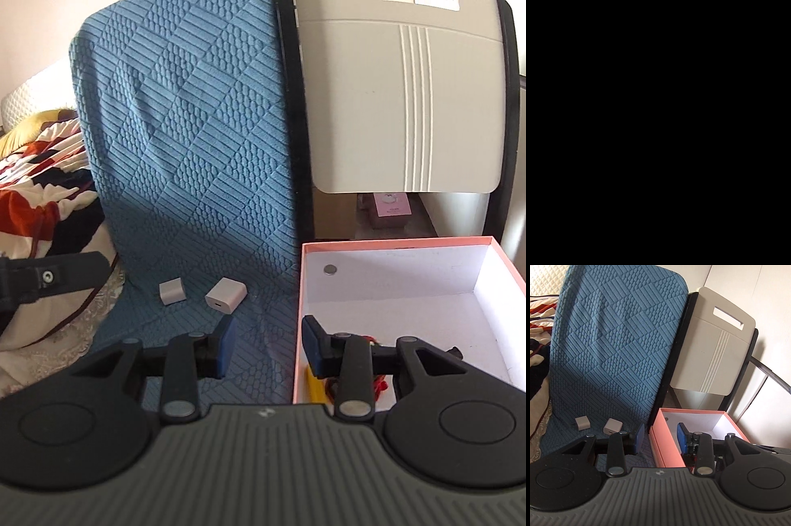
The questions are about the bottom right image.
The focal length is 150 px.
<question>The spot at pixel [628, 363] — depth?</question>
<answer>427mm</answer>
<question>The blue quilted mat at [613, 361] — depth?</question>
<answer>414mm</answer>
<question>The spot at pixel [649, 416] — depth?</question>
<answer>532mm</answer>
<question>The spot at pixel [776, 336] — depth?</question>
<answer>498mm</answer>
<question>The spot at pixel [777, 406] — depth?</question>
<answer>481mm</answer>
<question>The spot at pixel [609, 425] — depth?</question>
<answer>480mm</answer>
